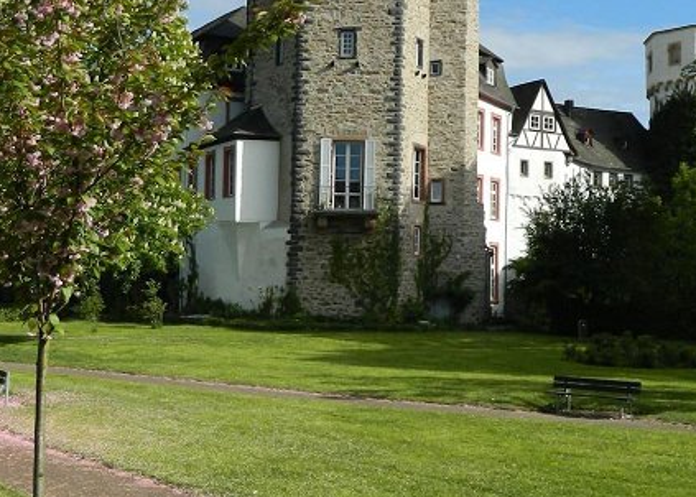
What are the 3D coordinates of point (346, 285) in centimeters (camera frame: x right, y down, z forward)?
(-7, 148, 3993)

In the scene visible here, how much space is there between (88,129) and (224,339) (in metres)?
27.5

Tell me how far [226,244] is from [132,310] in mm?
4976

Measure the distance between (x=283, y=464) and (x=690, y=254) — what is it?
3281 centimetres

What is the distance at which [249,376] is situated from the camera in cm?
2313

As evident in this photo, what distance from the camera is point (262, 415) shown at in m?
17.2

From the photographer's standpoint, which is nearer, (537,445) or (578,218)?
(537,445)

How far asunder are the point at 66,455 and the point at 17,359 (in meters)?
13.3

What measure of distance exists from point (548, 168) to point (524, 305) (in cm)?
1608

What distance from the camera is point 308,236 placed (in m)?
39.9

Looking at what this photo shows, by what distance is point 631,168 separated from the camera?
69577 mm

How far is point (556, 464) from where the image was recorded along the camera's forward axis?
44.9 ft

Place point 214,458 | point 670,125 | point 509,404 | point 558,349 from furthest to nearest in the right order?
point 670,125 → point 558,349 → point 509,404 → point 214,458

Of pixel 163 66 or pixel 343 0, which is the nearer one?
pixel 163 66

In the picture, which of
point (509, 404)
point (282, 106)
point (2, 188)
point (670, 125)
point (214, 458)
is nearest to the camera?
point (2, 188)

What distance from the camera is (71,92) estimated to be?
20.2ft

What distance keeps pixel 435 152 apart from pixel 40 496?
122ft

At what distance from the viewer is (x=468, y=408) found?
19.1m

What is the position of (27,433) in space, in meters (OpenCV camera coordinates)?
(-4.93, 2.84, 15.30)

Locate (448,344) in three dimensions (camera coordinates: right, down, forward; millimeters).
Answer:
(3409, 3267, 33993)

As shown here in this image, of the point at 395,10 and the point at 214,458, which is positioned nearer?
the point at 214,458

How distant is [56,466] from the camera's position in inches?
503

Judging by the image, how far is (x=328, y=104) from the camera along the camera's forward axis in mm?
39830
